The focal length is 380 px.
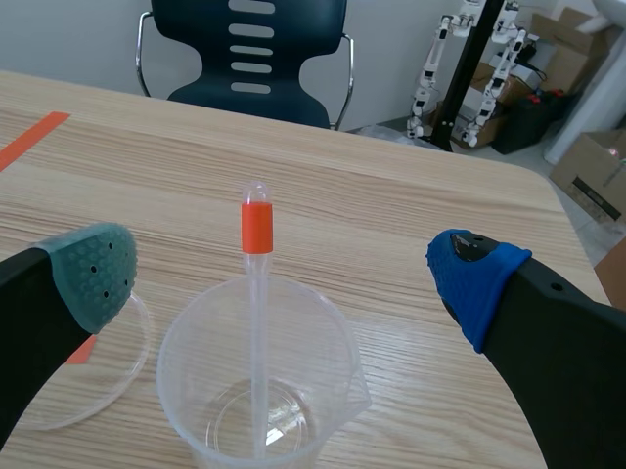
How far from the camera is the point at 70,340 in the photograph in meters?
0.087

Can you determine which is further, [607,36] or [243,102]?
[607,36]

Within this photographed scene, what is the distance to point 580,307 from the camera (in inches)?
2.68

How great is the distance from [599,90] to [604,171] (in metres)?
0.397

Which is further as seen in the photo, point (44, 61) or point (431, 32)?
point (431, 32)

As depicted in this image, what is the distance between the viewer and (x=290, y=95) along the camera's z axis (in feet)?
3.458

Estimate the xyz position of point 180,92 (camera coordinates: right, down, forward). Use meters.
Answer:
(-0.366, -0.372, 1.009)

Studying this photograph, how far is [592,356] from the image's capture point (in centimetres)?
6.6

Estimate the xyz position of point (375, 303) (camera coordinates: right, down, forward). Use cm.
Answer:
(4.1, 5.2, 28.2)

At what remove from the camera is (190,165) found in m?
0.364

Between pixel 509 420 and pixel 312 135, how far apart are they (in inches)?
12.62

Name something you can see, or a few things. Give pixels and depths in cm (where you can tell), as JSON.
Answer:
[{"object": "dropper", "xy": [256, 294], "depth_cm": 16.3}, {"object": "beaker", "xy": [197, 392]}]

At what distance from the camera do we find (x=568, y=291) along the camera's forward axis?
7.5cm

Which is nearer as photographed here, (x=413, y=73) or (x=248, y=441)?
(x=248, y=441)

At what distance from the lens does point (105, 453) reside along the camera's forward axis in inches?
7.71

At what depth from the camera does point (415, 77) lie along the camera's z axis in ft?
5.289

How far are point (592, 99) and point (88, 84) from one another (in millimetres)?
1923

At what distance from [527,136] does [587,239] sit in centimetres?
60.1
